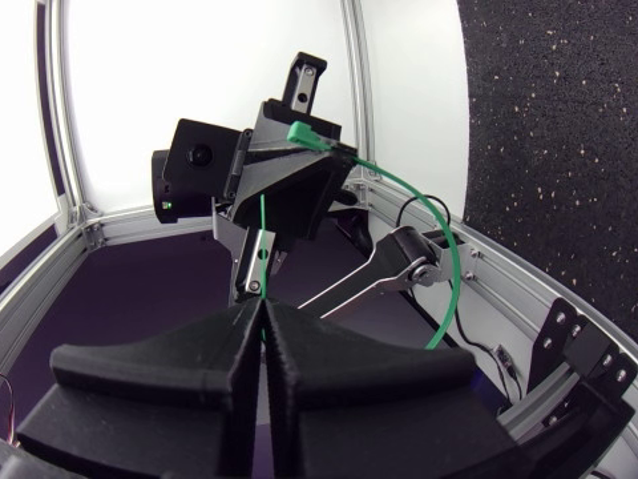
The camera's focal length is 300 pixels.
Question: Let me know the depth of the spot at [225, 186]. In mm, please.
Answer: 187 millimetres

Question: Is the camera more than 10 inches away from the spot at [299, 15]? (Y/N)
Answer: Y

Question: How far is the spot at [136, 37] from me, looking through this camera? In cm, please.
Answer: 49.0 centimetres

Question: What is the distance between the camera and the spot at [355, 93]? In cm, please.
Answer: 69.1 centimetres

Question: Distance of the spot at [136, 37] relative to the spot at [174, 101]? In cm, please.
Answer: 19.9 centimetres

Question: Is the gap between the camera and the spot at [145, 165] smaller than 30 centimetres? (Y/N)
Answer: N

